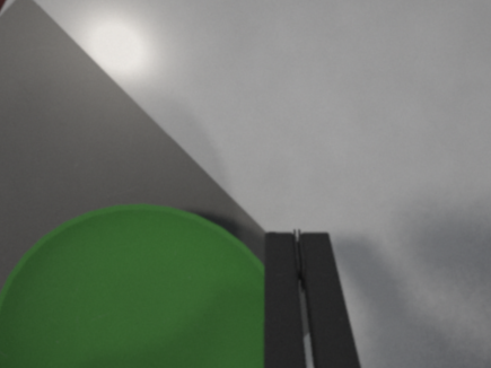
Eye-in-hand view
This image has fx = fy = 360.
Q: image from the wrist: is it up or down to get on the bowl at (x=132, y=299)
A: down
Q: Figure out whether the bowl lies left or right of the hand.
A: left
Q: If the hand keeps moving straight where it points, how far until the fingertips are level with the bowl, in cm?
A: 4.6 cm
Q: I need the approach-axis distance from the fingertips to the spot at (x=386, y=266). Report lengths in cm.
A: 5.8 cm
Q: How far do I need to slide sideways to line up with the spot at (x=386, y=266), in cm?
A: 6.5 cm to the right
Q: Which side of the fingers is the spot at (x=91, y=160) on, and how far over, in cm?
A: 12.2 cm to the left
